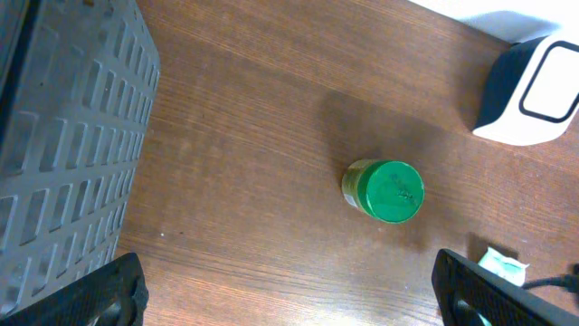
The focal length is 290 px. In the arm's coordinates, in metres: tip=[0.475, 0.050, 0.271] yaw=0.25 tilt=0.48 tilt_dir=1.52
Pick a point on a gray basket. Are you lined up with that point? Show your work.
Gray basket: at (79, 91)
Going straight down, the gripper lands at: (256, 190)
Offset right in the image ≈ -0.105 m
Offset up in the image ≈ 0.072 m
Image right, in the arm's axes = (cos(yaw), sin(yaw)) = (cos(0.25), sin(0.25)) = (0.969, 0.247)
Image up, in the arm's axes = (-sin(yaw), cos(yaw)) = (-0.247, 0.969)
Move = offset right × image right + offset up × image up = -0.105 × (0.969, 0.247) + 0.072 × (-0.247, 0.969) = (-0.120, 0.044) m
Target = tip + move = (0.475, 0.050) + (-0.120, 0.044) = (0.355, 0.094) m
Length of the move = √((-0.120)² + 0.044²) = 0.128 m
Lined up (within 0.02 m)? 0.128 ≥ 0.02, so no
